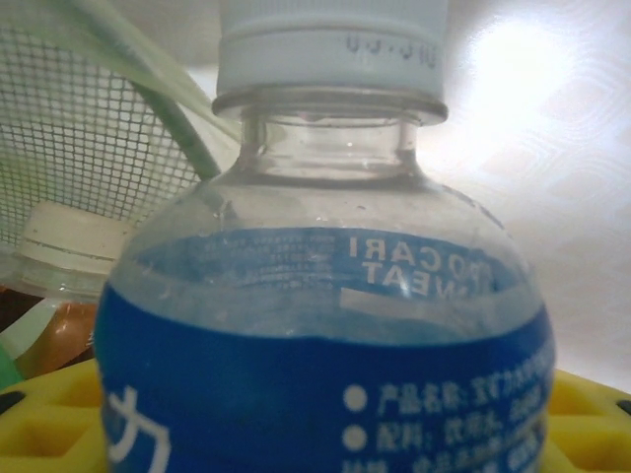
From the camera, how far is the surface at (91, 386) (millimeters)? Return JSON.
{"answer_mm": 68}

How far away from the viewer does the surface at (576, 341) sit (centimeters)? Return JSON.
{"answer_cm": 39.1}

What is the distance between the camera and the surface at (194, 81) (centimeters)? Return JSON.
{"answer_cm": 23.9}

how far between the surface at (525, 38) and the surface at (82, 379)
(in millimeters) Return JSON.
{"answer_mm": 223}

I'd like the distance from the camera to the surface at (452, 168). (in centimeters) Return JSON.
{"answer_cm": 25.4}

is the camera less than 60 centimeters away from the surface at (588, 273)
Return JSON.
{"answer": true}

